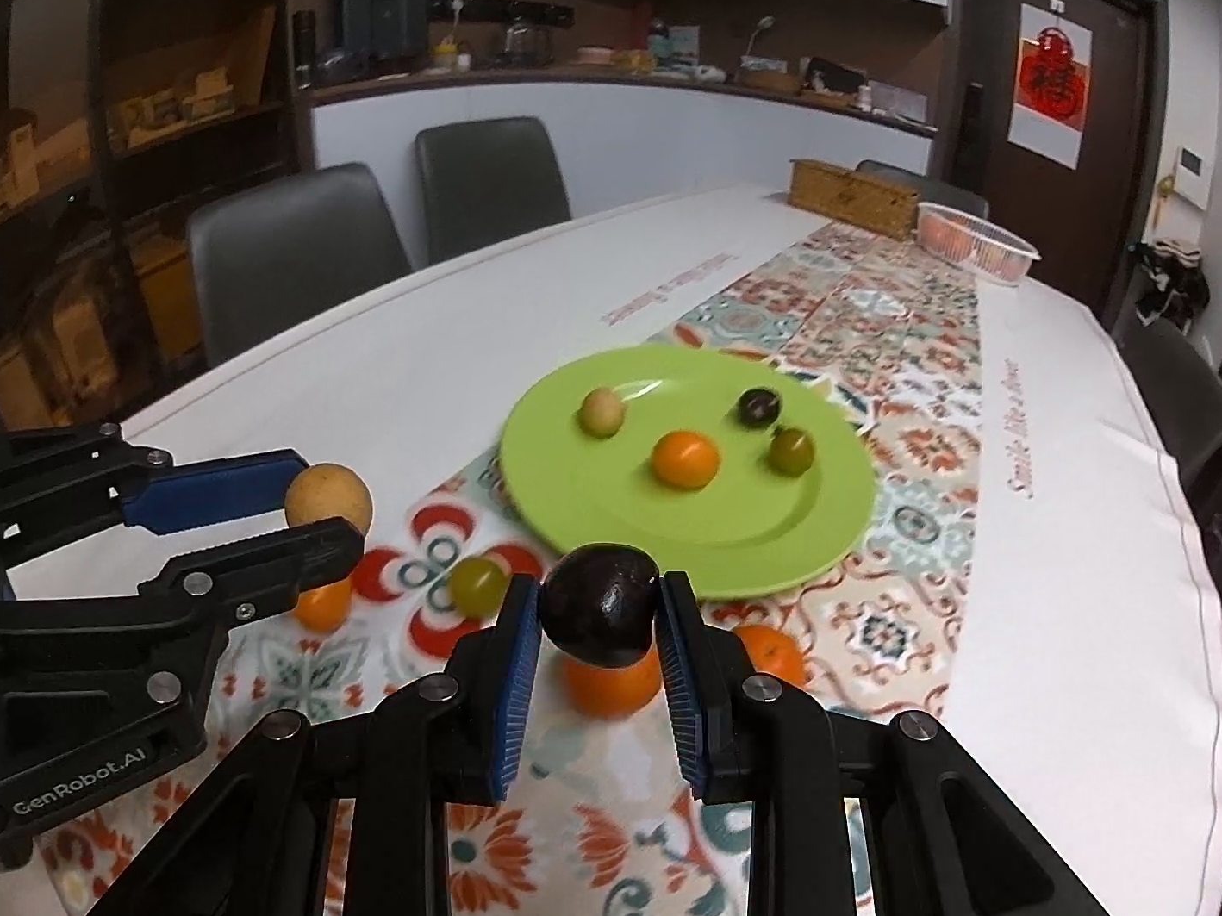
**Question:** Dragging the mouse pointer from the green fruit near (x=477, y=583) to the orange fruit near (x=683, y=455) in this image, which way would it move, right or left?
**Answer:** right

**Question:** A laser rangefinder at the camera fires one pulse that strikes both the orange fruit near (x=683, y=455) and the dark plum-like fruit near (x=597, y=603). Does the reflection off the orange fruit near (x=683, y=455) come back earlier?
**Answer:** no

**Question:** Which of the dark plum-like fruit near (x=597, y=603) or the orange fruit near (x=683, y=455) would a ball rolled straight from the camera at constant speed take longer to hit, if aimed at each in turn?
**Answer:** the orange fruit

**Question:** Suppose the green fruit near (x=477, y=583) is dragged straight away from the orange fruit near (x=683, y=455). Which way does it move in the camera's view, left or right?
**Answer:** left

